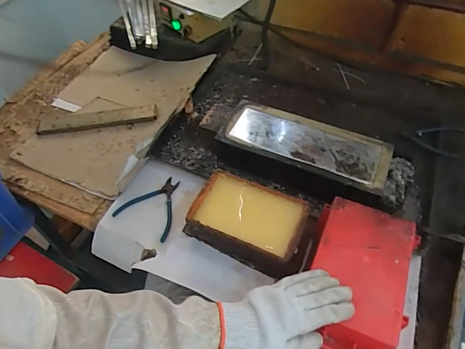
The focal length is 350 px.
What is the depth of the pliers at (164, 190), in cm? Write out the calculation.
Opposite edges: (112, 215), (180, 182)
Real span across the line of sight ≈ 15.9 cm
Span in pixels = √((180 - 112)² + (215 - 182)²) = 76 px
Distance = focal length · real span / span in pixels = 350 · 15.9 / 76 = 73.2 cm
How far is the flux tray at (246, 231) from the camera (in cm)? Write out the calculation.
Opposite edges: (191, 205), (299, 244)
Real span across the line of sight ≈ 21.9 cm
Span in pixels = √((299 - 191)² + (244 - 205)²) = 115 px
Distance = focal length · real span / span in pixels = 350 · 21.9 / 115 = 66.7 cm
